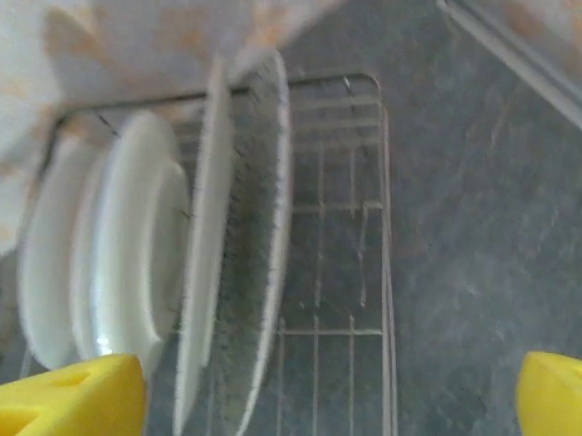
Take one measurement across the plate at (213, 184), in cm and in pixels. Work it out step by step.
Real size ≈ 19.6 cm
Edge pixels: (184, 425), (225, 78)
Apparent size = √((225 − 184)² + (425 − 78)²) = 349 px
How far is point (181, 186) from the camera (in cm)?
38.7
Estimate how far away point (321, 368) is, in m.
0.42
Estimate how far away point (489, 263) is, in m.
0.42
